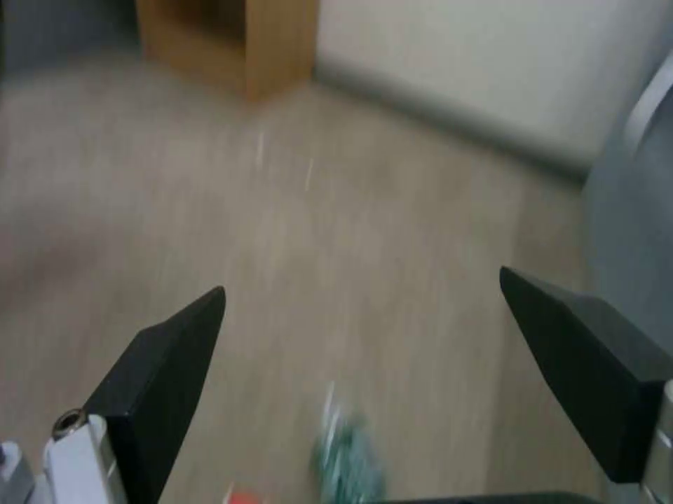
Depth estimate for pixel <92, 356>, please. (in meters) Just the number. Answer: 0.399
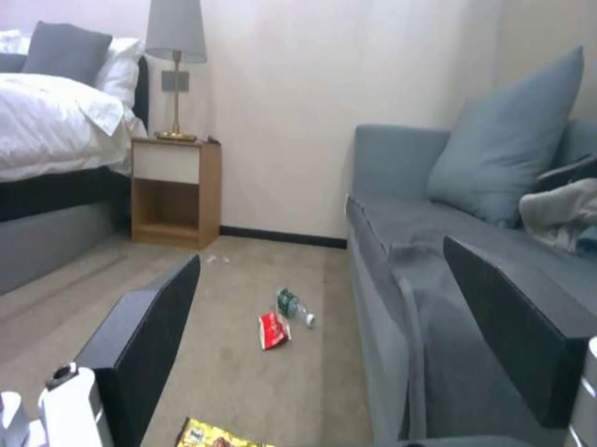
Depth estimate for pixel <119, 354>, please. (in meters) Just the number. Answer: 0.073
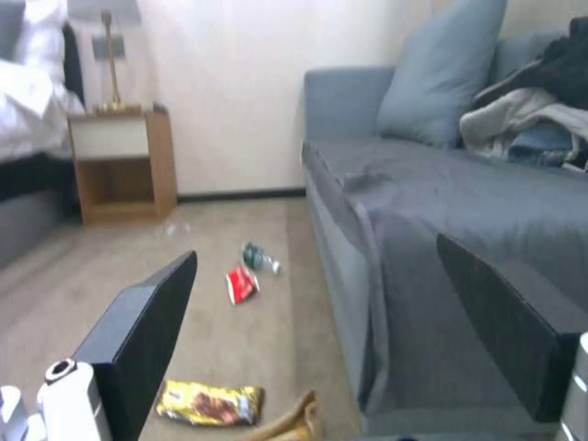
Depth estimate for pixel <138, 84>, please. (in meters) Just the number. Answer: 1.773
